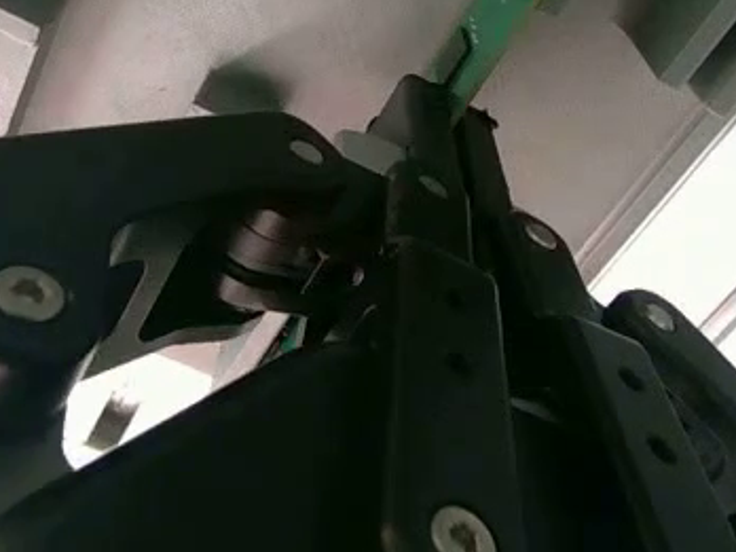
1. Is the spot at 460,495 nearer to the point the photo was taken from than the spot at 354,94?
yes
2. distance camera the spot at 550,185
0.179 metres
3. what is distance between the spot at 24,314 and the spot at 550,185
0.128 metres
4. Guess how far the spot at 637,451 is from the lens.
0.086 metres
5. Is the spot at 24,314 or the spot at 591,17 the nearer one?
the spot at 24,314
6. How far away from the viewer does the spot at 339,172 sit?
0.117 metres
